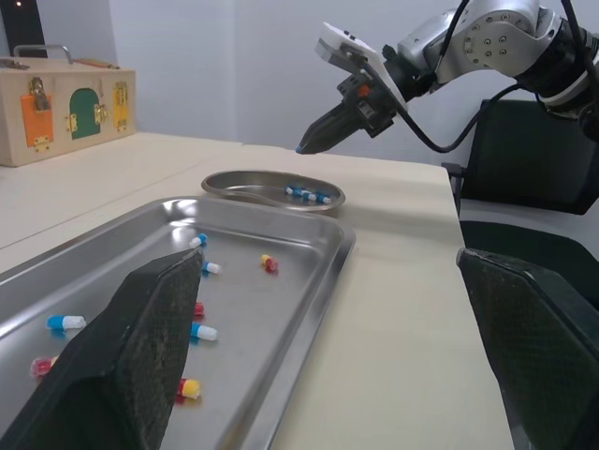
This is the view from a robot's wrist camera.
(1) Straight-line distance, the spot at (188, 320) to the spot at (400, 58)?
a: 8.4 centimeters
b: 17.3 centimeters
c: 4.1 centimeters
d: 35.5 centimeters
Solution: d
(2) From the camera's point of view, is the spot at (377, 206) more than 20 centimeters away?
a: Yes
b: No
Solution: a
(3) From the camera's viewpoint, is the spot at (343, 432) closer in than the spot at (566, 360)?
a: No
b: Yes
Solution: a
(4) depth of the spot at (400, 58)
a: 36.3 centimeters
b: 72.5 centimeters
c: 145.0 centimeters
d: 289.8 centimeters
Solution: a
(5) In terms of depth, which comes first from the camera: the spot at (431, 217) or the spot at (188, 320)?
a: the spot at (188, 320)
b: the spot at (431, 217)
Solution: a
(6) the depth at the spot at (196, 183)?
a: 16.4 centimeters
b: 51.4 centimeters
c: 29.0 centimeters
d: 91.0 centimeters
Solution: b
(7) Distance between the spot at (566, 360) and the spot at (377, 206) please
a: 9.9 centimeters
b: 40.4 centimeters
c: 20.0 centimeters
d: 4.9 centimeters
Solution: b
